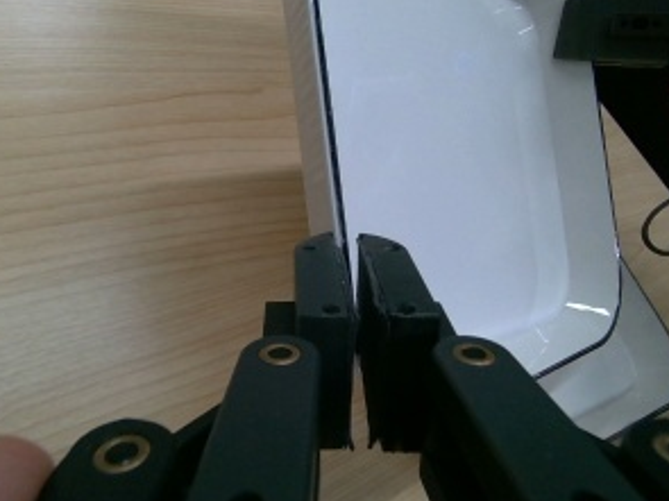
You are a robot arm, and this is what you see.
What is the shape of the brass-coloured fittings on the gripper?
Round, like rings.
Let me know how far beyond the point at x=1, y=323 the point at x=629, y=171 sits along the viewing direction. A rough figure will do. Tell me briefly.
Just about 258 mm.
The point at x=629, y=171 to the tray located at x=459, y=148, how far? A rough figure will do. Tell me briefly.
Approximately 270 mm.
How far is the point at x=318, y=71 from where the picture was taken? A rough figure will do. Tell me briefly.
Approximately 109 mm.
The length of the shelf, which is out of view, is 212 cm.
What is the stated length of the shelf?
212 cm.
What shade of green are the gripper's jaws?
They are black, not green.
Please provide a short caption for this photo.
A robotic gripper closes around the edge of a white, dark-rimmed container on a wooden surface.
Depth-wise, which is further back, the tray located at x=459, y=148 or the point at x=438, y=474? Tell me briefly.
The tray located at x=459, y=148.
